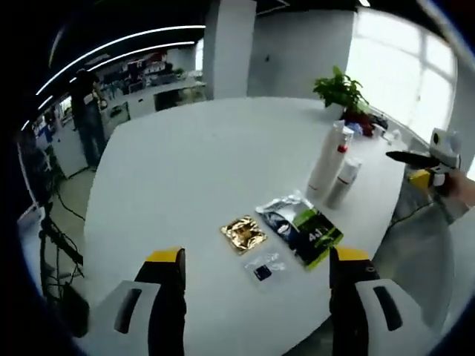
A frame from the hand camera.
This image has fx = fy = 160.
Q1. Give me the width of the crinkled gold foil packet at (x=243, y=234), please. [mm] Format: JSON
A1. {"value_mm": 59}

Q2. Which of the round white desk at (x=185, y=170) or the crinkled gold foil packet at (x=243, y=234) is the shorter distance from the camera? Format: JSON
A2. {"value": "crinkled gold foil packet"}

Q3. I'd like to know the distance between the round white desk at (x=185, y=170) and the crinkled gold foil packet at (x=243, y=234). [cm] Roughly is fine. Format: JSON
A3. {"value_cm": 23}

